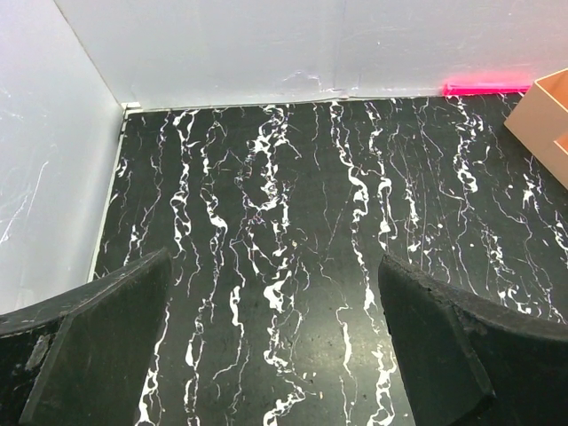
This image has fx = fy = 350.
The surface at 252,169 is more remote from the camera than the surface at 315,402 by 16 cm.
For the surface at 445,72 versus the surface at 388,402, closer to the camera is the surface at 388,402.
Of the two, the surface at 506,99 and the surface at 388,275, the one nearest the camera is the surface at 388,275.
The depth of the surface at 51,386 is 7 cm.
